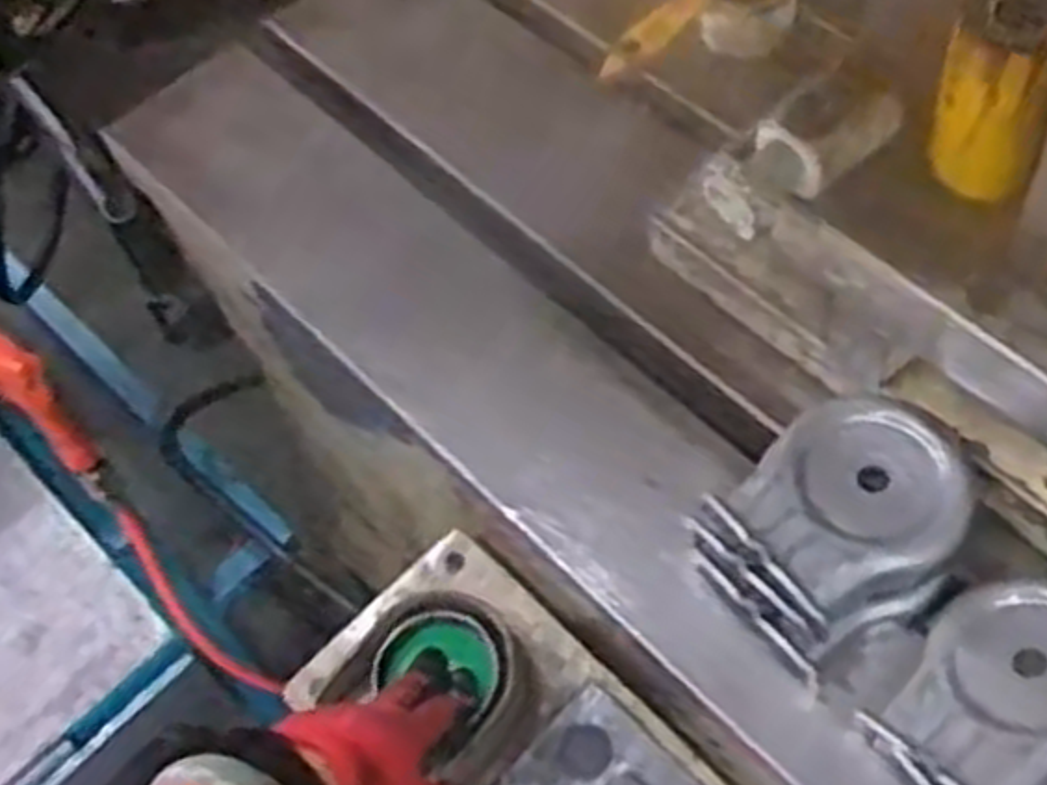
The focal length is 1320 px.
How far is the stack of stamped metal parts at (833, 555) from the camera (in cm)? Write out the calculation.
Endpoints: (744, 620), (951, 441)
True size ≈ 14.3 cm
Size in the image = √((951 − 744)² + (620 − 441)²) = 274 px
Depth = focal length × true size / size in the image = 1320 × 14.3 / 274 = 68.9 cm
